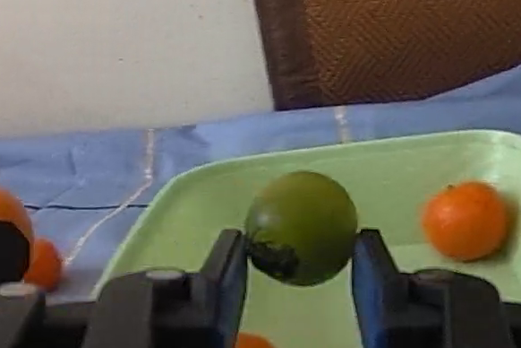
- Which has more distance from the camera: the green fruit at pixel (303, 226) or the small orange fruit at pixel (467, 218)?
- the small orange fruit
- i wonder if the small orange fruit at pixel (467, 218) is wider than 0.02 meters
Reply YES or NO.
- YES
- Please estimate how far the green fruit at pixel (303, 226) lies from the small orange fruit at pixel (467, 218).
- about 6.5 inches
